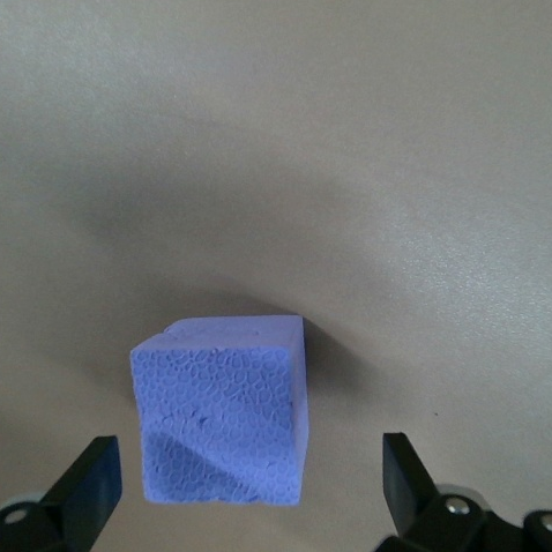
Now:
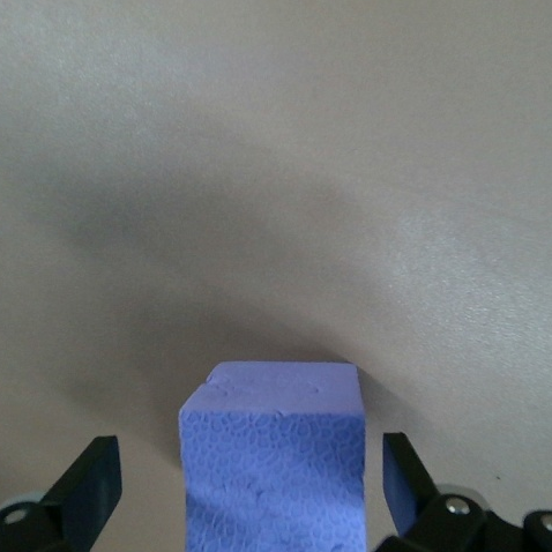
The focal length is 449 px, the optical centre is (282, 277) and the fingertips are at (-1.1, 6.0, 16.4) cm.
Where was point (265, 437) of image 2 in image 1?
[204, 370]
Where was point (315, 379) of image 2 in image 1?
[260, 326]
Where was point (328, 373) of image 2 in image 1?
[274, 322]
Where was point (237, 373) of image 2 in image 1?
[192, 325]
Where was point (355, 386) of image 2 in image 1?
[295, 331]
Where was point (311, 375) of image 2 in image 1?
[257, 324]
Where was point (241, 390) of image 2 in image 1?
[191, 336]
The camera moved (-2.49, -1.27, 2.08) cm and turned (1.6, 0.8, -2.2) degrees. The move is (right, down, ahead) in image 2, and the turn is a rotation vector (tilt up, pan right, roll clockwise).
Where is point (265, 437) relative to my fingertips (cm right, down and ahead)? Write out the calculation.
Match in image 1: (204, 370)
Lens distortion: small
With the camera's turn undone = (204, 370) rotated by (-1.6, -0.8, 2.2) degrees = (193, 380)
Parallax in x = 193 − 265 = -72 px
Pixels from centre = 193 − 282 = -89 px
Depth = (focal length × move right − pixels from centre × move ahead) / parallax = (449 × (-2.49) − (-89) × 2.08) / (-72) = (-1118.01 − (-185.12)) / (-72) = -932.89 / (-72) = 13.0 cm
Right of the camera = (x − centre x) × depth / focal length = (265 − 282) × 13.0 / 449 = -0.5 cm
Down from the camera = (y − centre y) × depth / focal length = (437 − 277) × 13.0 / 449 = 4.6 cm
Offset = (right, down, depth) − fingertips = (-0.5, 4.6, 13.0) − (-1.1, 6.0, 16.4) = (0.6, -1.4, -3.4) cm
If I closed now, would that point be between the fingertips? maybe
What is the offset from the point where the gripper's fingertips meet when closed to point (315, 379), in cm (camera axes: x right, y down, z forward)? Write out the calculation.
Match in image 1: (260, 326)
Lens distortion: small
With the camera's turn undone = (260, 326) rotated by (-1.6, -0.8, 2.2) degrees = (252, 338)
Parallax in x = 252 − 315 = -63 px
Pixels from centre = 252 − 282 = -30 px
Depth = (focal length × move right − pixels from centre × move ahead) / parallax = (449 × (-2.49) − (-30) × 2.08) / (-63) = (-1118.01 − (-62.4)) / (-63) = -1055.61 / (-63) = 16.8 cm
Right of the camera = (x − centre x) × depth / focal length = (315 − 282) × 16.8 / 449 = 1.2 cm
Down from the camera = (y − centre y) × depth / focal length = (379 − 277) × 16.8 / 449 = 3.8 cm
Offset = (right, down, depth) − fingertips = (1.2, 3.8, 16.8) − (-1.1, 6.0, 16.4) = (2.3, -2.2, 0.4) cm
If I closed now, would that point be between the fingertips? no
